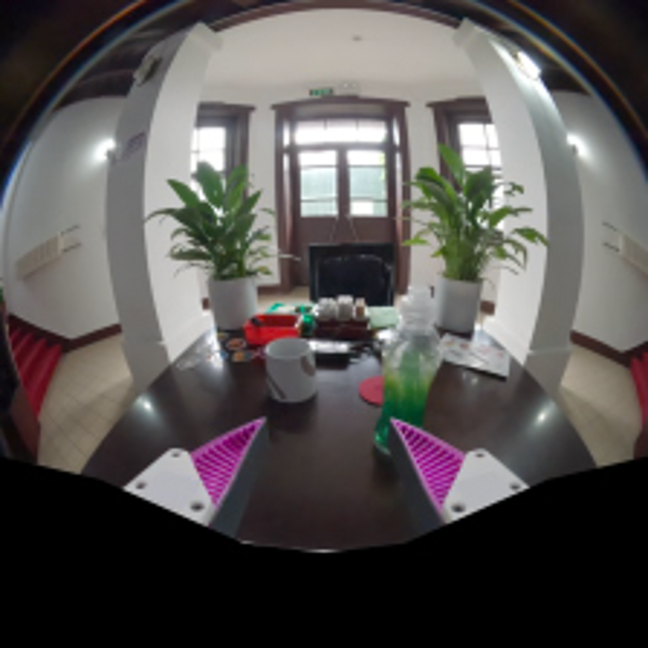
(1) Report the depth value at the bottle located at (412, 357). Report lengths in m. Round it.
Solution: Roughly 0.25m.
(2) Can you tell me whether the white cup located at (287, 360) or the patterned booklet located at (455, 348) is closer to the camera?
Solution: That's the white cup.
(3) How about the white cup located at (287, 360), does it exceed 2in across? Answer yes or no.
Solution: yes
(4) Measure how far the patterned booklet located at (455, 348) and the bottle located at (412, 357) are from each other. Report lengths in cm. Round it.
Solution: My estimate is 42cm.
